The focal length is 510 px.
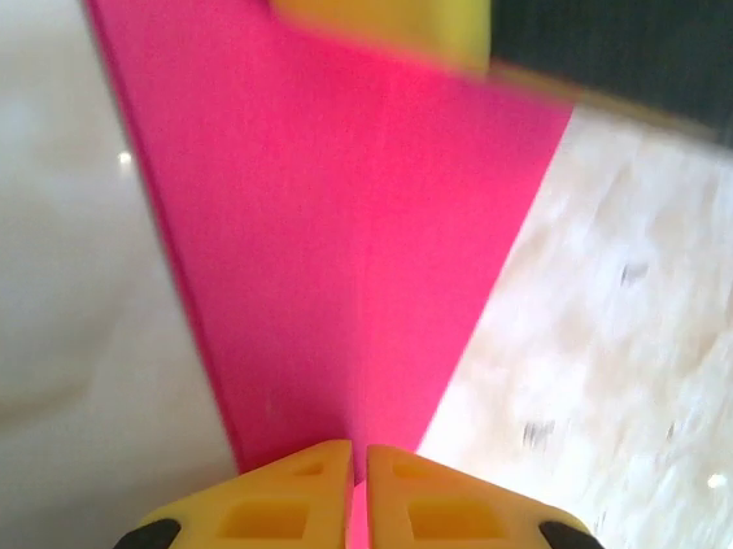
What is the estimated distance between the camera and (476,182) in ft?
0.340

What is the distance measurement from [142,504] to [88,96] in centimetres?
5.7

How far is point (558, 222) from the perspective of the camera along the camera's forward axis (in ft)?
0.399

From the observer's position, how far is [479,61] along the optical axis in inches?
1.88

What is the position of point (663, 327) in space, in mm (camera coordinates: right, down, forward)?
(94, 17, 161)

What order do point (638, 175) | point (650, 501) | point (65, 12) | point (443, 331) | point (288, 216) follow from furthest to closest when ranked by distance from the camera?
point (650, 501) > point (638, 175) > point (443, 331) > point (288, 216) > point (65, 12)

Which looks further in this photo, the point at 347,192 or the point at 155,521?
the point at 347,192

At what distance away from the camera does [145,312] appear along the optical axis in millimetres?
70

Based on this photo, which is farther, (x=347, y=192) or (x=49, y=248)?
(x=347, y=192)

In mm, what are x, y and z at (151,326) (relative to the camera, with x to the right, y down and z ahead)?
(-30, 7, 71)

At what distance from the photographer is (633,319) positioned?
149mm

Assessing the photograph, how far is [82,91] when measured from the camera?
0.204 feet

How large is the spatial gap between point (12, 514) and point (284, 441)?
39mm

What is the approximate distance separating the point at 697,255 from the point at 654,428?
59 millimetres

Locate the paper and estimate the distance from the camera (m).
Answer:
(365, 225), 0.089 m

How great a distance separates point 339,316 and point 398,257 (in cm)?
1.6

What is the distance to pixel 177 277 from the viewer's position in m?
0.072

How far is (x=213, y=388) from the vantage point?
0.256 feet
